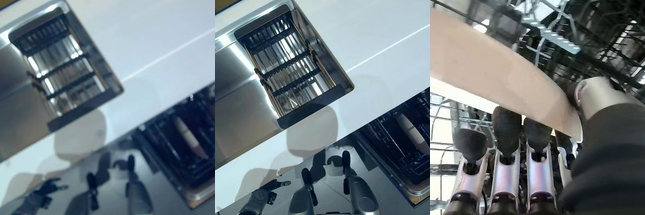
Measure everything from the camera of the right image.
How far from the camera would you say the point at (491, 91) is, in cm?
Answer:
7.5 centimeters
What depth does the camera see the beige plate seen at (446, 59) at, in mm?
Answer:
67 millimeters
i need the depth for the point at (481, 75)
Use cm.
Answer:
7.3 centimeters
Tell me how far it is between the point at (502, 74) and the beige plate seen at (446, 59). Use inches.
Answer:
0.9 inches
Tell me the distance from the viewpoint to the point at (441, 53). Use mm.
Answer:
66 millimeters
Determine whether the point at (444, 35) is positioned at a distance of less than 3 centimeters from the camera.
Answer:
no
